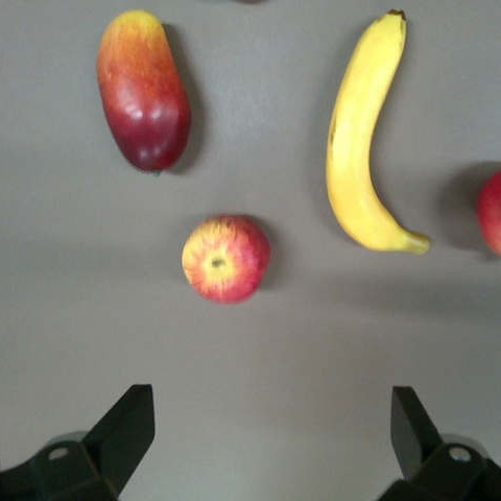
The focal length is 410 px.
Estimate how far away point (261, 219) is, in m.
0.376
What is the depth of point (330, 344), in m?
0.403
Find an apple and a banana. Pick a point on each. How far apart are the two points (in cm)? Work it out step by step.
Apple: at (225, 258), depth ≈ 32.3 cm
Banana: at (362, 136), depth ≈ 31.3 cm
Difference across the image ≈ 14.3 cm
Depth difference = 32.3 - 31.3 = 1.0 cm
Total distance = sqrt(difference across the image^2 + depth difference^2) = sqrt(14.3^2 + 1.0^2) = 14.3 cm
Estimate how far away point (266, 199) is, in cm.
37.1
